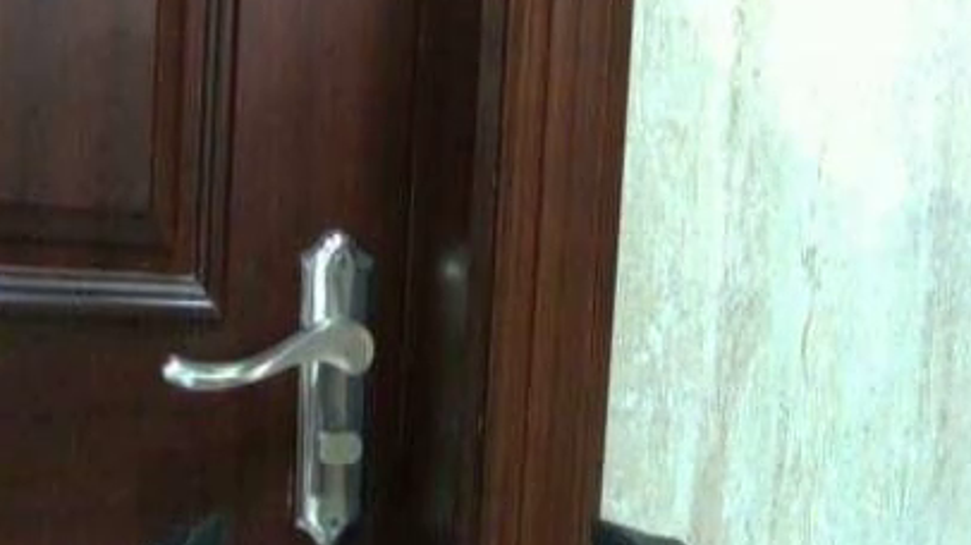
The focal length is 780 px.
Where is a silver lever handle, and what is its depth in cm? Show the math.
Location: (336, 343)
Edges: (162, 368), (371, 343)
Span in the image = sqrt((371 - 162)**2 + (368 - 343)**2) = 210 px
True span ~ 11.9 cm
Distance from the camera = focal length * true span / span in the image = 780 * 11.9 / 210 = 44.2 cm
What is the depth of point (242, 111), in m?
0.480
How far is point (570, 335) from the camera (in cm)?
41.4
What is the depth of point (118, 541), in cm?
47.5
